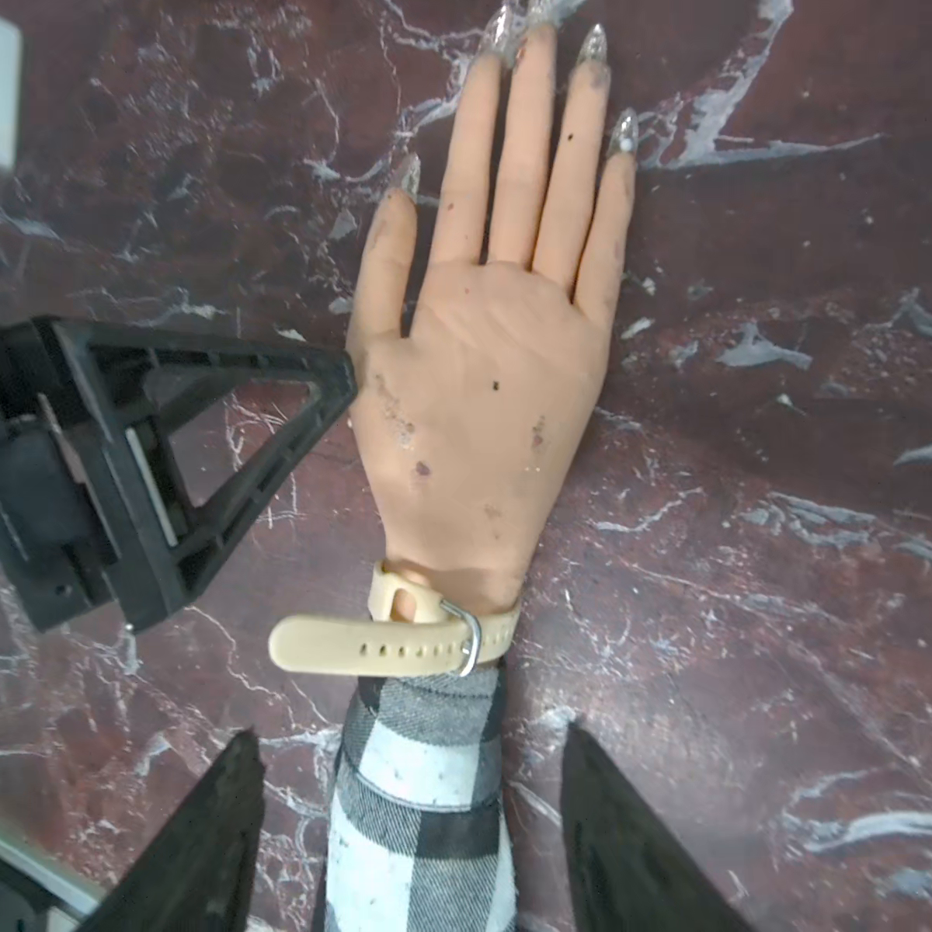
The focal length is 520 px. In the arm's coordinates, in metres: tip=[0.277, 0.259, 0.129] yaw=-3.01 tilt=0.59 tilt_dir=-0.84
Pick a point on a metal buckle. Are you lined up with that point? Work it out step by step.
Metal buckle: pixel (469, 642)
Where the gripper would land: (495, 634)
Error right in the picture ≈ -0.006 m
Error up in the picture ≈ -0.001 m
Picture right, in the arm's axes = (cos(yaw), sin(yaw)) = (cos(-3.01), sin(-3.01)) = (-0.991, -0.131)
Picture up, in the arm's axes = (-sin(yaw), cos(yaw)) = (0.131, -0.991)
Move = error right · picture right + error up · picture up = -0.006 · (-0.991, -0.131) + (-0.001) · (0.131, -0.991) = (0.006, 0.002) m
Target = tip + move = (0.277, 0.259) + (0.006, 0.002) = (0.283, 0.261) m
Length of the move = √(0.006² + 0.002²) = 0.006 m
Lined up (within 0.02 m)? 0.006 < 0.02, so yes
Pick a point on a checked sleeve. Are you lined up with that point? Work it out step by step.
Checked sleeve: pixel (426, 805)
Where the gripper would land: (495, 634)
Error right in the picture ≈ -0.018 m
Error up in the picture ≈ -0.048 m
Picture right, in the arm's axes = (cos(yaw), sin(yaw)) = (cos(-3.01), sin(-3.01)) = (-0.991, -0.131)
Picture up, in the arm's axes = (-sin(yaw), cos(yaw)) = (0.131, -0.991)
Move = error right · picture right + error up · picture up = -0.018 · (-0.991, -0.131) + (-0.048) · (0.131, -0.991) = (0.012, 0.050) m
Target = tip + move = (0.277, 0.259) + (0.012, 0.050) = (0.289, 0.309) m
Length of the move = √(0.012² + 0.050²) = 0.051 m
Lined up (within 0.02 m)? 0.051 ≥ 0.02, so no
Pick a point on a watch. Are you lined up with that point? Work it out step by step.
Watch: pixel (395, 642)
Where the gripper would land: (495, 634)
Error right in the picture ≈ -0.022 m
Error up in the picture ≈ 0.004 m
Picture right, in the arm's axes = (cos(yaw), sin(yaw)) = (cos(-3.01), sin(-3.01)) = (-0.991, -0.131)
Picture up, in the arm's axes = (-sin(yaw), cos(yaw)) = (0.131, -0.991)
Move = error right · picture right + error up · picture up = -0.022 · (-0.991, -0.131) + 0.004 · (0.131, -0.991) = (0.022, -0.001) m
Target = tip + move = (0.277, 0.259) + (0.022, -0.001) = (0.299, 0.258) m
Length of the move = √(0.022² + (-0.001)²) = 0.022 m
Lined up (within 0.02 m)? 0.022 ≥ 0.02, so no
